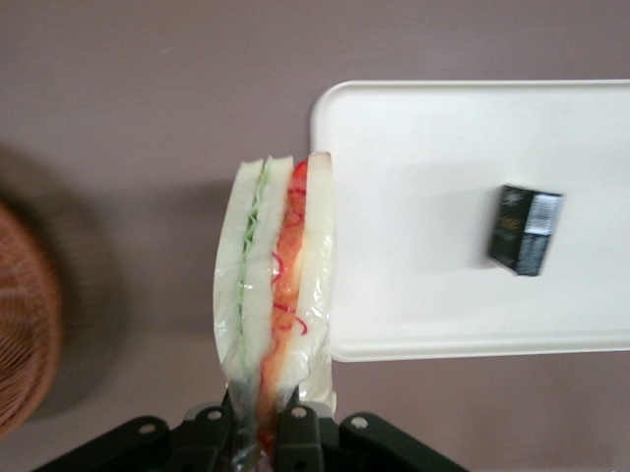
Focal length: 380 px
camera-to-point at x=367, y=130 distance: 35 cm
the sandwich camera distance: 14 cm
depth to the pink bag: no pink bag in view
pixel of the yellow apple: not in this picture
